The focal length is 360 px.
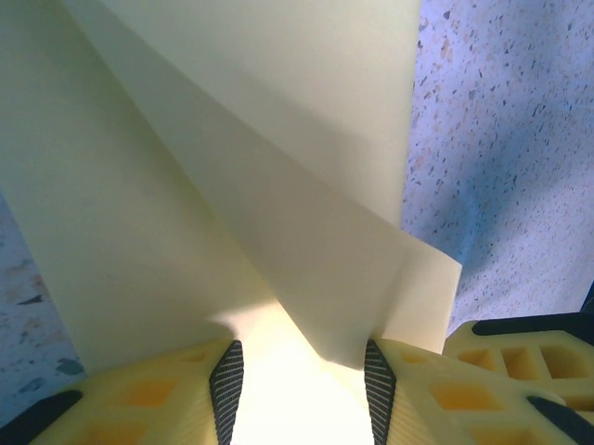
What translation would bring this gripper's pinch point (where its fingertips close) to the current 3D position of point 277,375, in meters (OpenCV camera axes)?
(-0.007, 0.012, 0.015)

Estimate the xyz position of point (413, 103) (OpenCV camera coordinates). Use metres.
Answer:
(0.034, -0.035, 0.105)

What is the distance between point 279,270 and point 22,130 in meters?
0.060

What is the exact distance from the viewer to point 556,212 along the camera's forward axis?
0.798 ft

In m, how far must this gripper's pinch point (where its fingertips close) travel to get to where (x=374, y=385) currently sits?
0.020

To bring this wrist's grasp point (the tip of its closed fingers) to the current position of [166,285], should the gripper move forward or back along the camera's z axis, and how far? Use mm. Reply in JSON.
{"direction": "back", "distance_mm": 19}

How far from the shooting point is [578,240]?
321mm

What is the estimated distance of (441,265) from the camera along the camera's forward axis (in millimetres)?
152

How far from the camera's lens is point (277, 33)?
0.071 m

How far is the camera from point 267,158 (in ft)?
0.261

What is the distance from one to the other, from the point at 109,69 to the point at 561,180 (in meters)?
0.259

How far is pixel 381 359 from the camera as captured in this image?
7.6 cm

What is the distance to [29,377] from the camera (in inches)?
2.49

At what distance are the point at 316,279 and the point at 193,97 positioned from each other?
2.33 inches

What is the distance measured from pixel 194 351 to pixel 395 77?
0.085 meters

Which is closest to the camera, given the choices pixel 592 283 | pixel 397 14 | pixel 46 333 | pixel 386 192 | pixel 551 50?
pixel 46 333

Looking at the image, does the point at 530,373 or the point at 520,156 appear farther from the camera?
the point at 520,156

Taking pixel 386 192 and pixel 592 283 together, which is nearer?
pixel 386 192

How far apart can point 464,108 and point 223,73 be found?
0.303ft

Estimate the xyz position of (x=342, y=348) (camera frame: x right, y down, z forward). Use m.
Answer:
(0.015, 0.043, 0.122)

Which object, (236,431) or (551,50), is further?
(551,50)

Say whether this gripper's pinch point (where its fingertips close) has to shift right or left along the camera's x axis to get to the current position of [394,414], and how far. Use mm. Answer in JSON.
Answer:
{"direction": "right", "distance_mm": 17}

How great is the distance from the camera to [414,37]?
96mm

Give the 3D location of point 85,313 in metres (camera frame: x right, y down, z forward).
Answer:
(-0.039, 0.017, 0.066)

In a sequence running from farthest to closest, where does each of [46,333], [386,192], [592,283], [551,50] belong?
[592,283] > [551,50] > [386,192] > [46,333]

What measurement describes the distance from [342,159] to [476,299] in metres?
0.149

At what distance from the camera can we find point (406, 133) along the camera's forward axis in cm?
10.8
